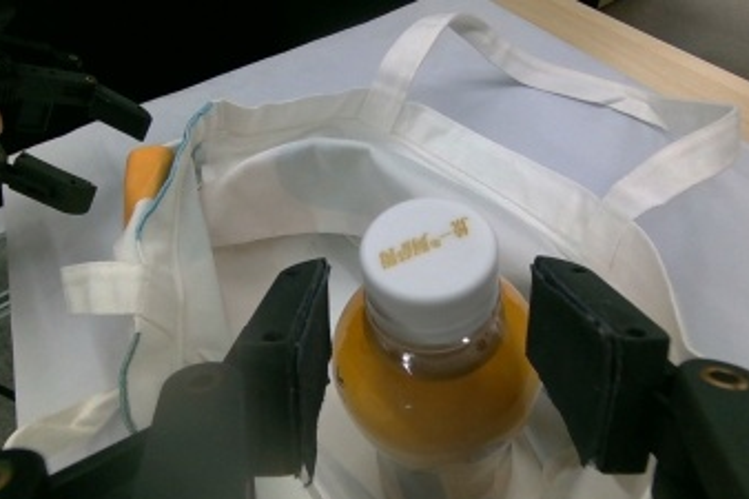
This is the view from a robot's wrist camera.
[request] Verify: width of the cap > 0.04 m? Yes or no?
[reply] no
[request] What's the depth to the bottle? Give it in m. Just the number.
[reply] 0.093
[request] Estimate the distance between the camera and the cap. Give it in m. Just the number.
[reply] 0.082
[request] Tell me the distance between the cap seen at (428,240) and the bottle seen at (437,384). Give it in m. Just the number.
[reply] 0.030
